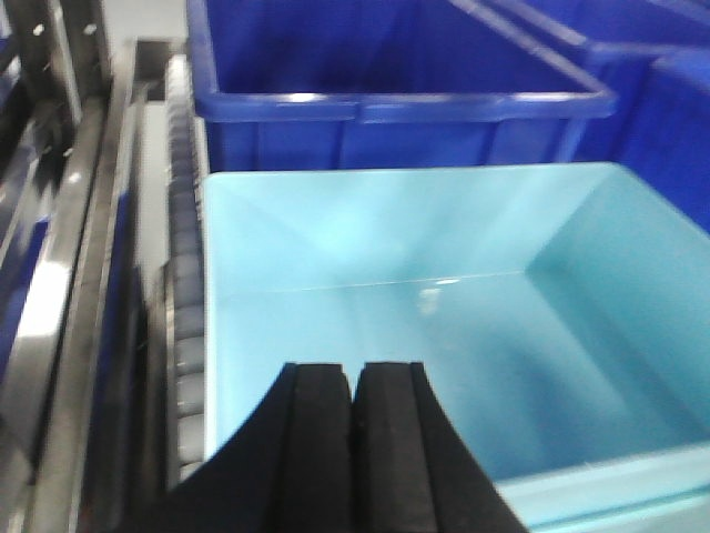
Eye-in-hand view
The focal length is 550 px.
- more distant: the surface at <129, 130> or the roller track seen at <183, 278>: surface at <129, 130>
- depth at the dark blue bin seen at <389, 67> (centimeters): 83.5
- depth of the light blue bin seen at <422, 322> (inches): 16.8
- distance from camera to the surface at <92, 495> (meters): 0.344
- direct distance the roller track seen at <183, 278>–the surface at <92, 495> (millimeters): 189
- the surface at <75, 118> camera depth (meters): 0.724
